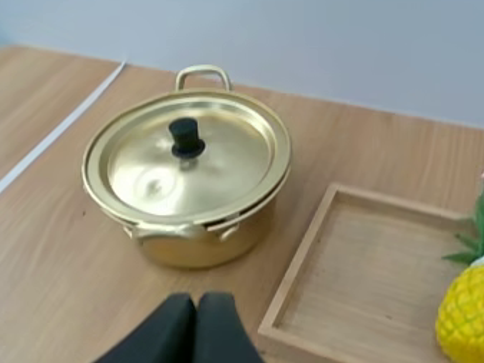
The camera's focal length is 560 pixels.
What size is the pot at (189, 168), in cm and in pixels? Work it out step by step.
Physical span ≈ 16.7 cm
Opposite edges: (134, 107), (263, 236)
Span in pixels = √((263 − 134)² + (236 − 107)²) = 182 px
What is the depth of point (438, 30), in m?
0.516
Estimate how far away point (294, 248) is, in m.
0.468
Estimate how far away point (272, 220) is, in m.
0.494
